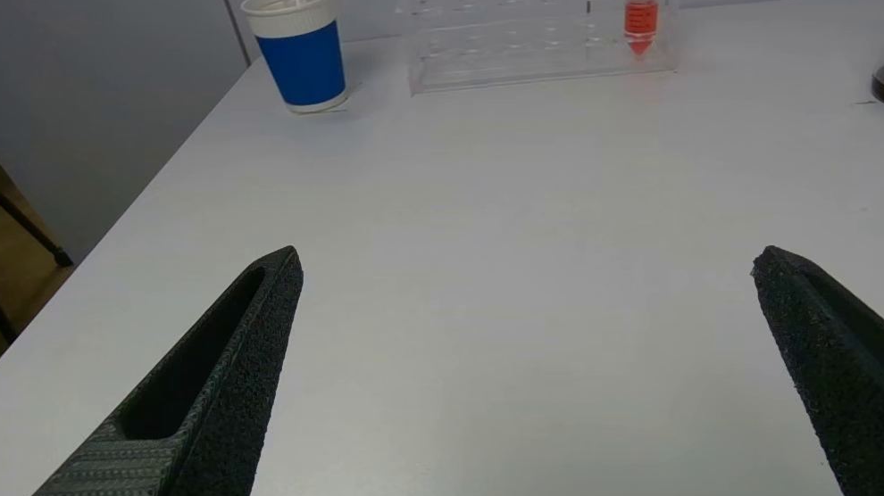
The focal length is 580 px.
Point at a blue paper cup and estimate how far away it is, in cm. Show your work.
Position in the image: (295, 28)
Edge pixels: (266, 58), (338, 38)
Size in the image = √((338 - 266)² + (58 - 38)²) = 75 px
True size ≈ 6.5 cm
Distance from the camera = focal length × true size / size in the image = 580 × 6.5 / 75 = 50.3 cm
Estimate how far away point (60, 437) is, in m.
0.271
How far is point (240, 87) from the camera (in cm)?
60.9
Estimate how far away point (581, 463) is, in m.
0.232
